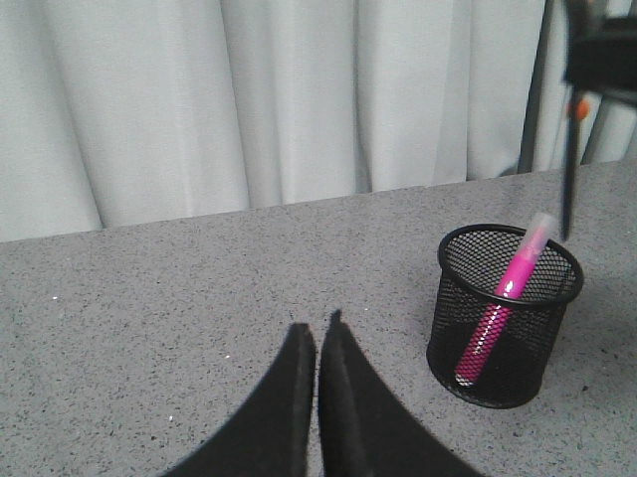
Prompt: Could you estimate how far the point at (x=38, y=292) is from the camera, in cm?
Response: The camera is 43.6 centimeters from the point at (x=38, y=292).

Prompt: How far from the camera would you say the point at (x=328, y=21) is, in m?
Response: Close to 0.493 meters.

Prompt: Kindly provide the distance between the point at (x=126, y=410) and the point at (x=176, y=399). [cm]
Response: 3.2 centimeters

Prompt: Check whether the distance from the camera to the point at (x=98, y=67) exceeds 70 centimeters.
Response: No

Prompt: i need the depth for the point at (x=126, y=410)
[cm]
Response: 33.2 centimeters or so.

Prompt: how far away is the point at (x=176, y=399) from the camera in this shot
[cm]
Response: Estimated at 34.1 centimeters.

